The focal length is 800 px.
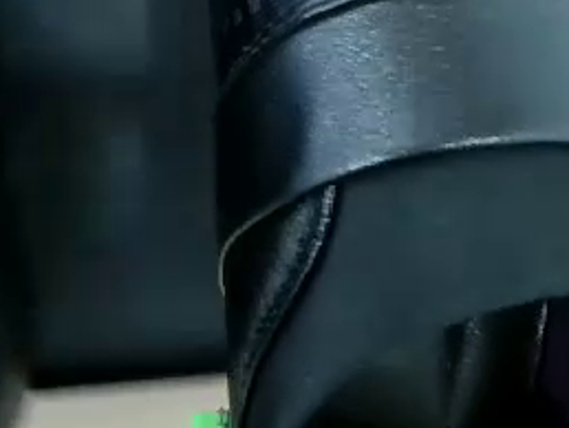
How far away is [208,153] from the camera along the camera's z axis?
0.247 meters

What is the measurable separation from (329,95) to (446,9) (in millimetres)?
19

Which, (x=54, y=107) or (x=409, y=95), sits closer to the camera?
(x=409, y=95)

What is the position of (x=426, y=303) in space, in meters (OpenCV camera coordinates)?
(0.017, 0.011, 0.095)

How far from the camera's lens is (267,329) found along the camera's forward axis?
10.1 cm

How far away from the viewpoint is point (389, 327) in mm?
96

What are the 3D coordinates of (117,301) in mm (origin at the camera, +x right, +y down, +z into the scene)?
(-54, 29, 257)

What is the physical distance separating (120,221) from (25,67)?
0.057m

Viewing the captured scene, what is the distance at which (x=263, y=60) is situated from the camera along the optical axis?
0.108 meters

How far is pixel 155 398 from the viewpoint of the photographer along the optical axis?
12.80 inches

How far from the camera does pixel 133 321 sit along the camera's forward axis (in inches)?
10.22

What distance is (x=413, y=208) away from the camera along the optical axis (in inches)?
3.76

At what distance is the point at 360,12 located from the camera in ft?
0.332

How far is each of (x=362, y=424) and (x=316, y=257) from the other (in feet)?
0.186

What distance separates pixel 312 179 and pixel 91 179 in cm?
16.0

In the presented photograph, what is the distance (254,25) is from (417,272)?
4.2 cm

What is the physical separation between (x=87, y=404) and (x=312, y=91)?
0.256m

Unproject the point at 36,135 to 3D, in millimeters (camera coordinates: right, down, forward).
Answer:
(-77, -25, 239)

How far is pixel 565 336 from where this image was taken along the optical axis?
4.71 inches
